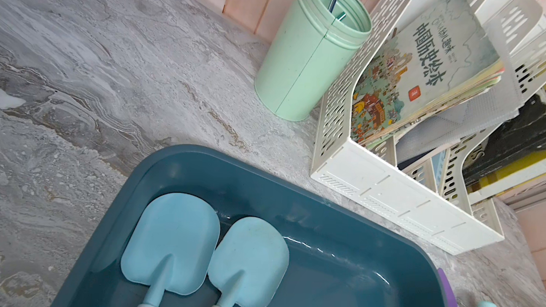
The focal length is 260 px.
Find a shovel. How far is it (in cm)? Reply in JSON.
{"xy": [250, 262], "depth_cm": 26.1}
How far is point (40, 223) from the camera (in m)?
0.206
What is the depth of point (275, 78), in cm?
36.2
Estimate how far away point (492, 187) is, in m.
0.426
